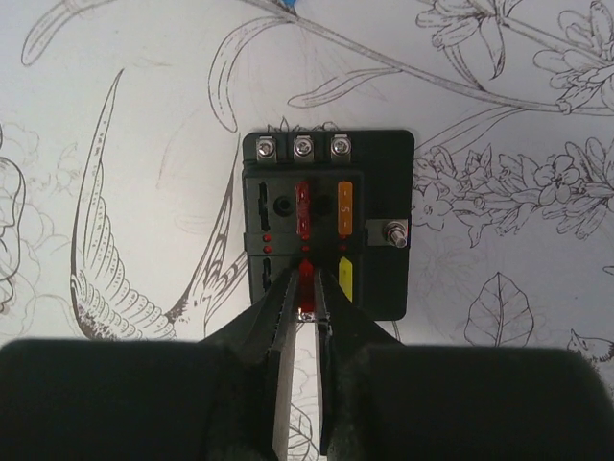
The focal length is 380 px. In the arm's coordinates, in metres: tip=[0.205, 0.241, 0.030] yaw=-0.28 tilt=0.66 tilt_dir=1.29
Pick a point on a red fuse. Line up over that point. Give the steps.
Red fuse: pixel (303, 221)
Going straight down, the gripper lands at: (295, 278)
Offset right in the picture ≈ 0.003 m
Offset up in the picture ≈ 0.022 m
Picture right, in the arm's axes = (cos(yaw), sin(yaw)) = (cos(-0.28), sin(-0.28)) = (0.961, -0.276)
Picture up, in the arm's axes = (-sin(yaw), cos(yaw)) = (0.276, 0.961)
Move = offset right × picture right + offset up × picture up = 0.003 × (0.961, -0.276) + 0.022 × (0.276, 0.961) = (0.009, 0.020) m
New position = tip + move = (0.205, 0.241) + (0.009, 0.020) = (0.214, 0.261) m
Length of the move = √(0.009² + 0.020²) = 0.022 m
Lined up already (within 0.02 m)? 0.022 ≥ 0.02, so no
